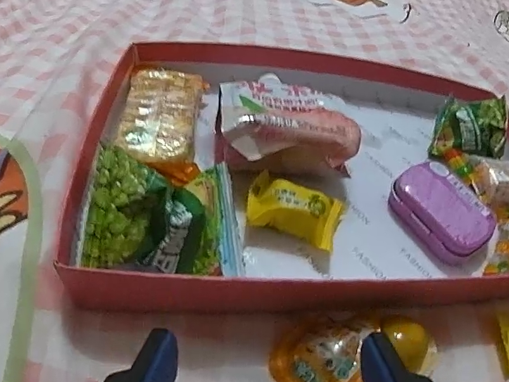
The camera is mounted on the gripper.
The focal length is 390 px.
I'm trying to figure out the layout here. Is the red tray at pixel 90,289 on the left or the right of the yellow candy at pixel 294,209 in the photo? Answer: left
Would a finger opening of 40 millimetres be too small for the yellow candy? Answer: no
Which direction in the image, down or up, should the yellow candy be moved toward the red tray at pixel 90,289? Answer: down
